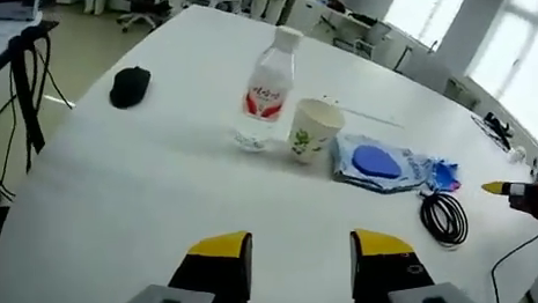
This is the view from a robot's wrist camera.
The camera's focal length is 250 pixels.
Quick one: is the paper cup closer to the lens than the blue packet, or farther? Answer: closer
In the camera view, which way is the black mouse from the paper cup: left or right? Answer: left
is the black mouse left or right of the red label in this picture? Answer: left
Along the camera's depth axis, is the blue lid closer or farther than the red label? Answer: farther
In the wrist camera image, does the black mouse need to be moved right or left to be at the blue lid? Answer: right
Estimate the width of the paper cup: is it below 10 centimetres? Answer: yes
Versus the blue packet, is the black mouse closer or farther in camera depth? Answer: closer
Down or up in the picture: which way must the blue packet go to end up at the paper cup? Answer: up
